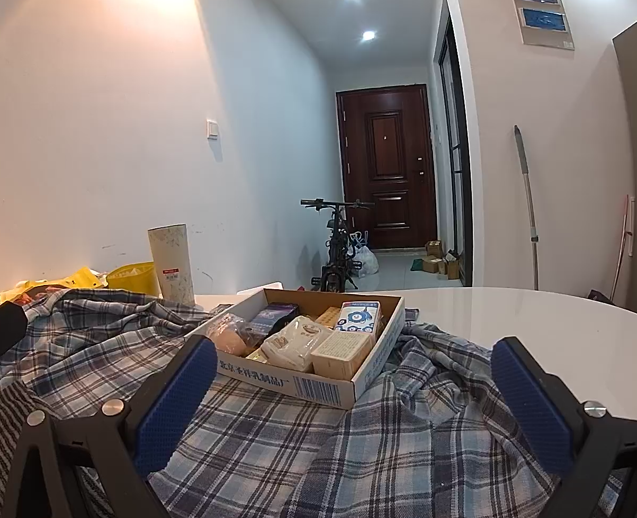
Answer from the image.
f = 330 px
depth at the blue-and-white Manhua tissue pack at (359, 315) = 38.8 centimetres
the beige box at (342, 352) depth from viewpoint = 30.2 centimetres
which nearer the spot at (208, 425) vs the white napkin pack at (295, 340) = the spot at (208, 425)
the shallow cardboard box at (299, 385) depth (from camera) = 30.7 centimetres
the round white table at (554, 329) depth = 36.2 centimetres
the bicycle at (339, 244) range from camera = 262.5 centimetres
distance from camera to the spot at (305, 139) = 280.5 centimetres
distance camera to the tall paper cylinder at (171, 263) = 58.9 centimetres
